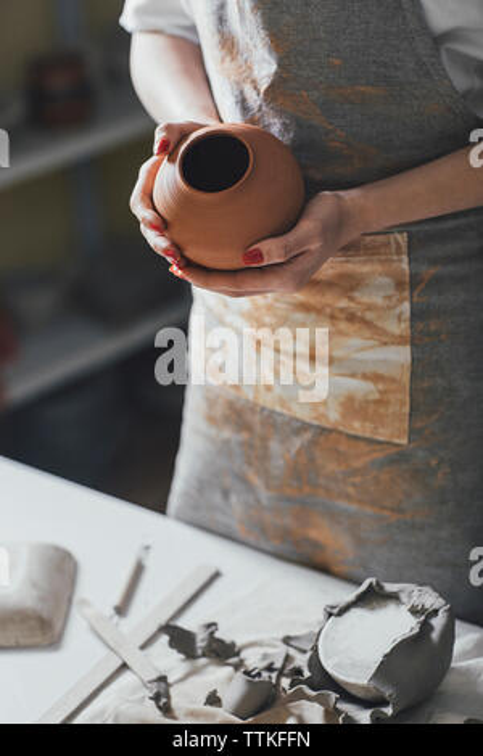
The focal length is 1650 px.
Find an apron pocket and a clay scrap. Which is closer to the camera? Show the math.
Apron pocket: at (322, 341), depth: about 164.6 cm
Clay scrap: at (382, 650), depth: about 144.9 cm
Depths: 144.9 < 164.6
Answer: clay scrap
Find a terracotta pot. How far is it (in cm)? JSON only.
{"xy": [227, 193], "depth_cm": 149.1}
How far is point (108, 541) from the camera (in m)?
1.71
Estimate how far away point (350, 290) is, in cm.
161.4
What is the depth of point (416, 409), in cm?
163.8
